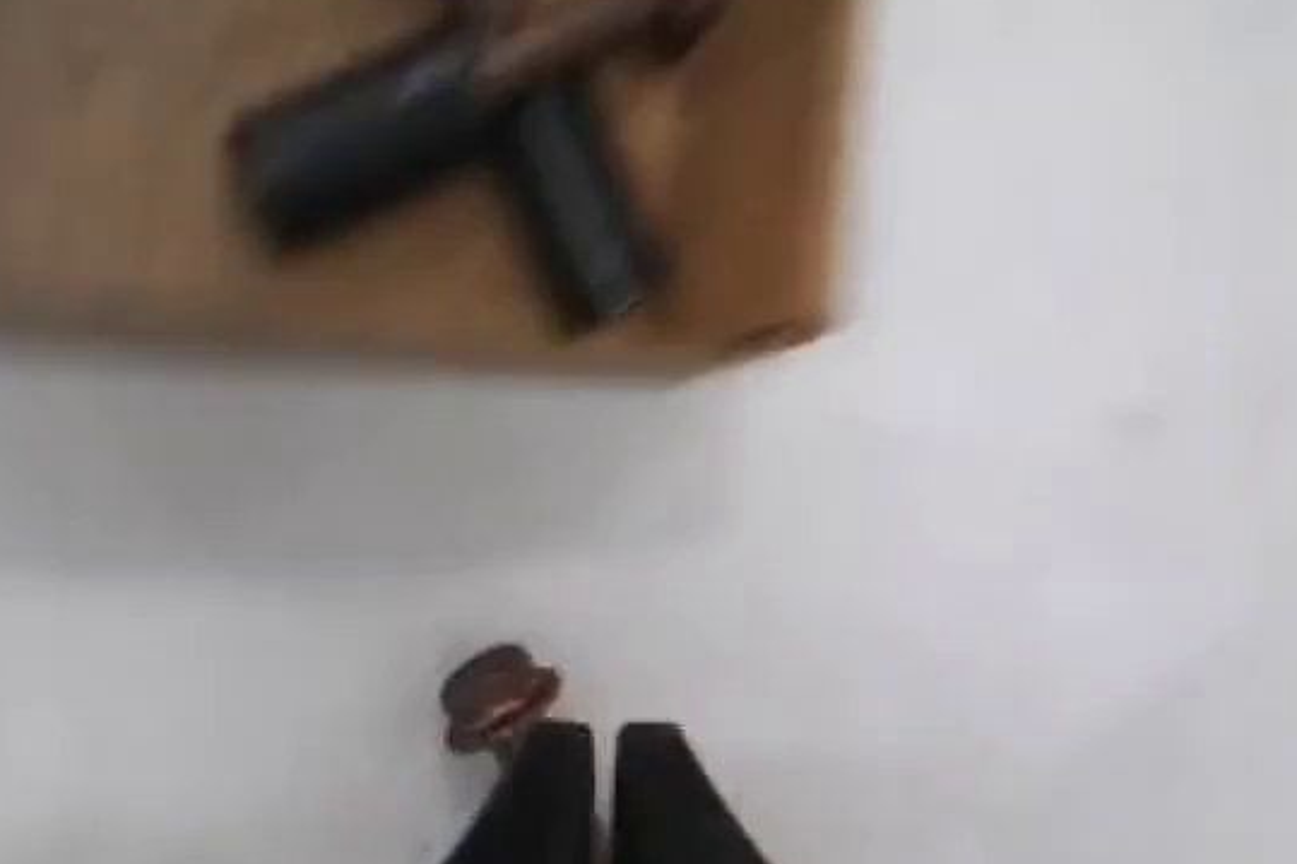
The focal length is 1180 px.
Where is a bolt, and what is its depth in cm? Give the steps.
Location: (499, 696)
Edge pixels: (447, 746), (532, 660)
Apparent span = √((532 - 447)² + (746 - 660)²) = 121 px
Physical span ≈ 2.0 cm
Distance = focal length · physical span / apparent span = 1180 · 2.0 / 121 = 19.5 cm
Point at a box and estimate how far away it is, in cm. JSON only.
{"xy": [61, 234], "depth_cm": 18.1}
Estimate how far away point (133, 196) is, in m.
0.18
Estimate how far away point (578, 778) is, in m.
0.10
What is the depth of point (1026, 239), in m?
0.27
